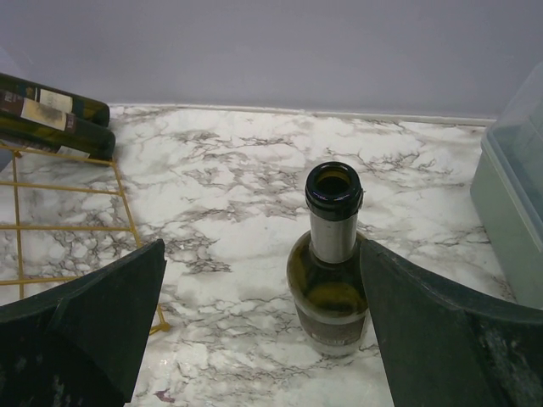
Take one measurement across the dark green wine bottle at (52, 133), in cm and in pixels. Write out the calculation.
Real size: about 7.0 cm
Endpoints: (46, 150), (60, 111)
Apparent size = sqrt((60 - 46)^2 + (150 - 111)^2) = 41 px
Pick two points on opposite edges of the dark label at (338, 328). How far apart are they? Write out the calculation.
Real size: about 5.2 cm
Endpoints: (301, 324), (361, 332)
Apparent size = sqrt((361 - 301)^2 + (332 - 324)^2) = 61 px
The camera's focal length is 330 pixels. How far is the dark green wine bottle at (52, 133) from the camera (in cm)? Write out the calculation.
Distance from the camera = focal length * real size / apparent size = 330 * 7.0 / 41 = 56.3 cm
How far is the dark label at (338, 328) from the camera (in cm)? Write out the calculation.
Distance from the camera = focal length * real size / apparent size = 330 * 5.2 / 61 = 28.1 cm
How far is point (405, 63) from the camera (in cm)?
52.2
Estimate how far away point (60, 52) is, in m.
0.673
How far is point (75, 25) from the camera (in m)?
0.611
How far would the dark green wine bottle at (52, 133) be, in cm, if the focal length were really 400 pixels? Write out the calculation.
Distance from the camera = focal length * real size / apparent size = 400 * 7.0 / 41 = 68.3 cm
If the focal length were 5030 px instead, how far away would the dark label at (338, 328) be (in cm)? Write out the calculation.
Distance from the camera = focal length * real size / apparent size = 5030 * 5.2 / 61 = 428.8 cm
